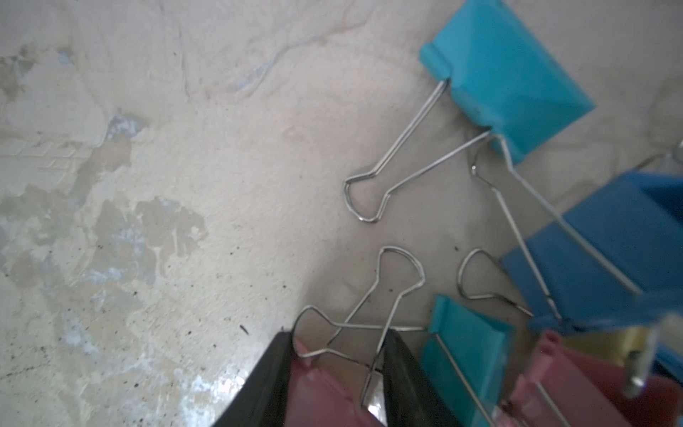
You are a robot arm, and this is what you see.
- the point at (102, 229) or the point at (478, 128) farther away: the point at (102, 229)
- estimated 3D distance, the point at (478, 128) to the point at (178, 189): 134 mm
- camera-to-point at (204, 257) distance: 112 mm
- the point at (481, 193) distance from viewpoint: 96 mm
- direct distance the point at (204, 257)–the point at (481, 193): 124 mm
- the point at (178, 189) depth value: 114 mm
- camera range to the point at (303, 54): 105 mm
